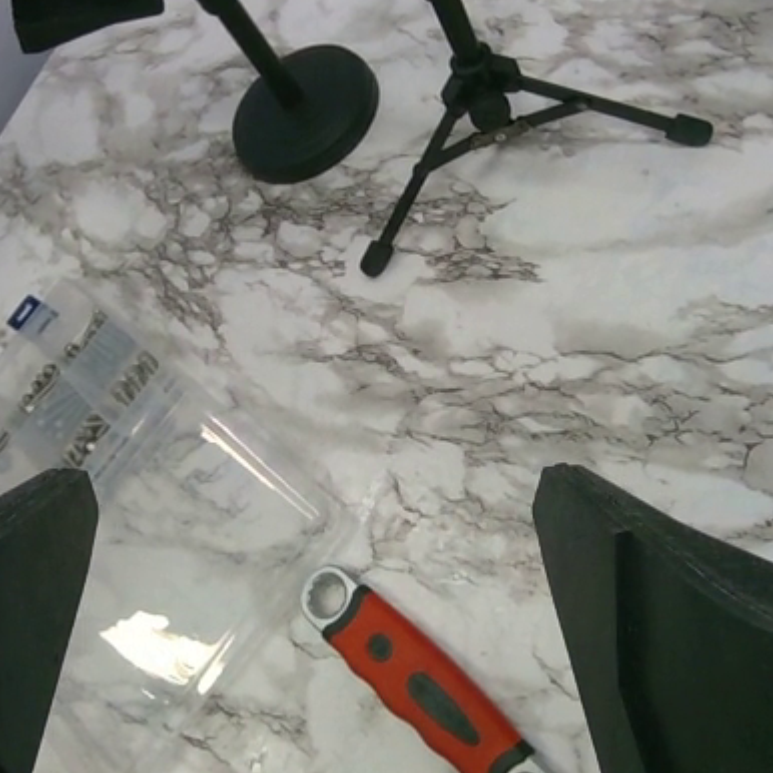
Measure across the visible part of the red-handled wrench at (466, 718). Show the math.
Physical span ~ 3.1 cm
Edges: (436, 749), (487, 698)
Span in pixels = sqrt((487 - 436)**2 + (749 - 698)**2) = 72 px
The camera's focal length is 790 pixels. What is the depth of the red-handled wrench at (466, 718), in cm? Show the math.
Depth = focal length * physical span / span in pixels = 790 * 3.1 / 72 = 34.0 cm
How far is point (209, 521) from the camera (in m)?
0.46
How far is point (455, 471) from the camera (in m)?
0.40
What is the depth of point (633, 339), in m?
0.39
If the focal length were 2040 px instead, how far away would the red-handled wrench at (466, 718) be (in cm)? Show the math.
Depth = focal length * physical span / span in pixels = 2040 * 3.1 / 72 = 87.8 cm
